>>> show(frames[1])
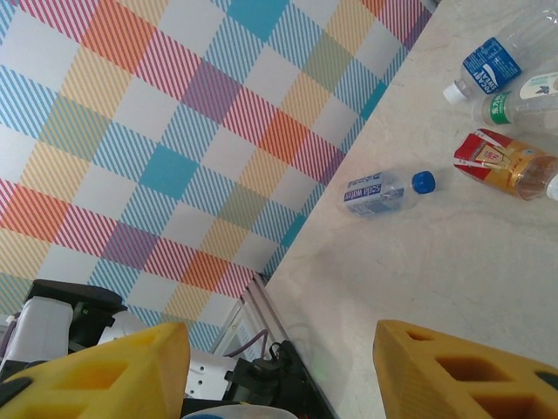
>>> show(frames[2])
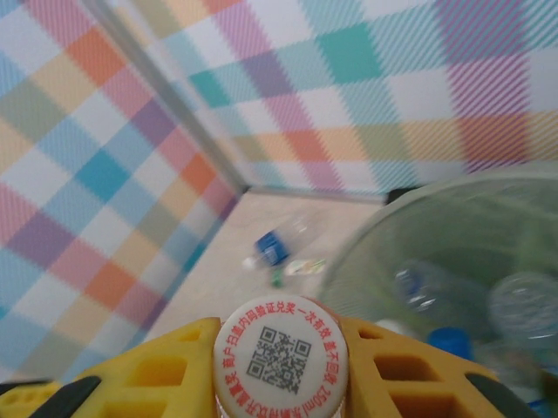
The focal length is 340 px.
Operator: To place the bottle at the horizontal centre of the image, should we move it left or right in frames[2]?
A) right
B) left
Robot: B) left
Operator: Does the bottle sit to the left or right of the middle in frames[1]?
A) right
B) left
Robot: A) right
